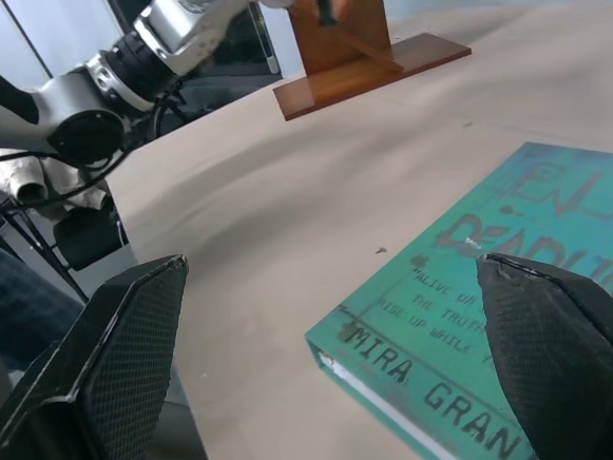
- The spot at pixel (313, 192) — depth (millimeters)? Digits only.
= 427
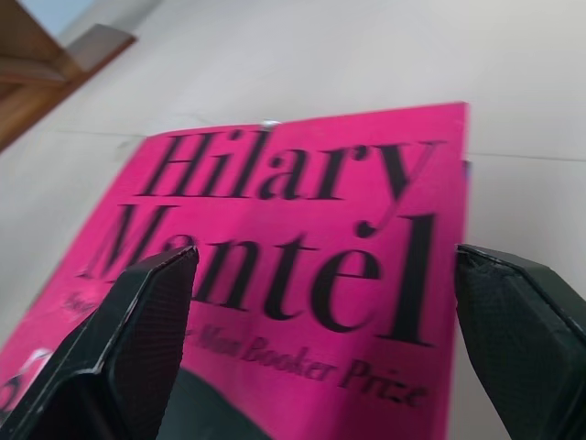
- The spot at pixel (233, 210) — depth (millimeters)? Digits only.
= 150
